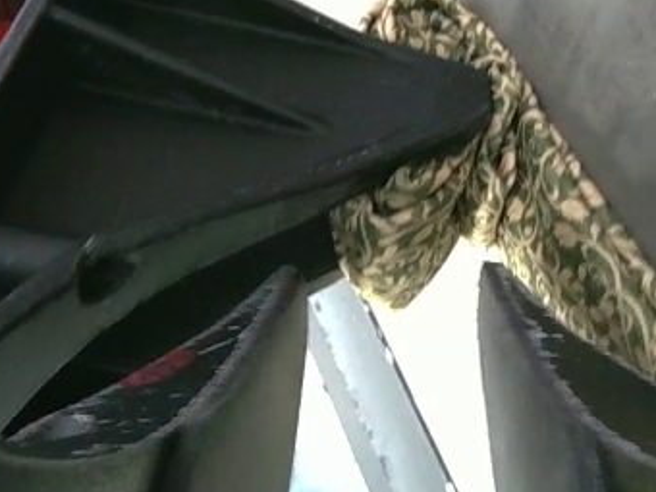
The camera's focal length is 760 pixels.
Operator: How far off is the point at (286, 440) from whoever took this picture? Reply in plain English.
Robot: The range from the camera to the point at (286, 440) is 12.1 centimetres.
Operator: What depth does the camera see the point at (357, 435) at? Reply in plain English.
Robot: The camera's distance to the point at (357, 435) comes out to 37.1 centimetres.
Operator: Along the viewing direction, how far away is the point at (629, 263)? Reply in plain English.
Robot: From the viewpoint of this photo, the point at (629, 263) is 12.2 centimetres away.
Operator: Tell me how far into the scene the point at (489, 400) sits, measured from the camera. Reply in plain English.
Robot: The point at (489, 400) appears at a camera distance of 12.3 centimetres.
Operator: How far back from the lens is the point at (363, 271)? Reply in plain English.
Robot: Looking through the camera, the point at (363, 271) is about 15.1 centimetres away.
